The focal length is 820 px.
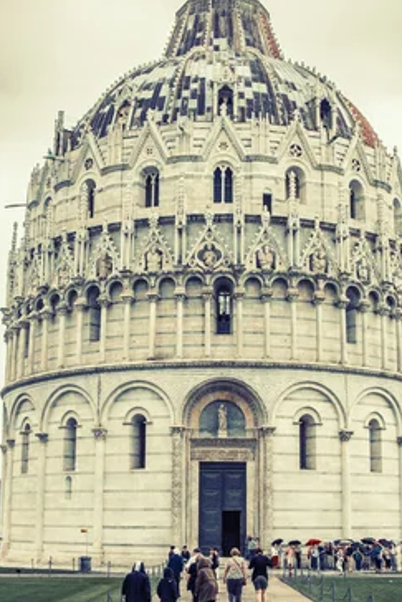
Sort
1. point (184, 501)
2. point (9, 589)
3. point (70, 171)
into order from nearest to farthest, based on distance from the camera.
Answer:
point (9, 589) < point (184, 501) < point (70, 171)

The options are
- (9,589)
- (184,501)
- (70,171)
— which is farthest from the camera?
(70,171)

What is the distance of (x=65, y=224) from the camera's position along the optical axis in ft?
174

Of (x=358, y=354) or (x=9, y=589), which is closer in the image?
(x=9, y=589)

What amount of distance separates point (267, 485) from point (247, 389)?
534 cm

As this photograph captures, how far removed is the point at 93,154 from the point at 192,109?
269 inches

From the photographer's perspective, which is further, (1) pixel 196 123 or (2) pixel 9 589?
(1) pixel 196 123

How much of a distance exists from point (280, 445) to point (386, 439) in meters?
7.48

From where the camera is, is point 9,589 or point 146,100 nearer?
point 9,589

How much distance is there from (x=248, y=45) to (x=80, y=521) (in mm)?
37891

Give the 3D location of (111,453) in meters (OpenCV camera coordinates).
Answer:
(-5.03, 8.61, 46.06)

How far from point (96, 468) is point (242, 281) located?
43.7 ft

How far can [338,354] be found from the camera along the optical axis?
47.3m

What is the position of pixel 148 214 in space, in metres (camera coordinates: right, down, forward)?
(-3.11, -5.10, 49.22)

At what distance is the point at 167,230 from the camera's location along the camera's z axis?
48.7 metres

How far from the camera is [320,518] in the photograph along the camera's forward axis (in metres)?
44.5

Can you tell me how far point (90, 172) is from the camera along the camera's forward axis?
5258 cm

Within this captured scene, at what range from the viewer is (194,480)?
44.5 metres

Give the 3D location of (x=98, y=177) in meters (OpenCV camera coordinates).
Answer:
(-6.34, -7.61, 51.99)

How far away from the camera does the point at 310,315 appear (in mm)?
47313

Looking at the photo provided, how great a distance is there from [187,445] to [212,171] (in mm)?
16311

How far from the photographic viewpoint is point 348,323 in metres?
49.0

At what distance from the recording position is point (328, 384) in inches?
1821
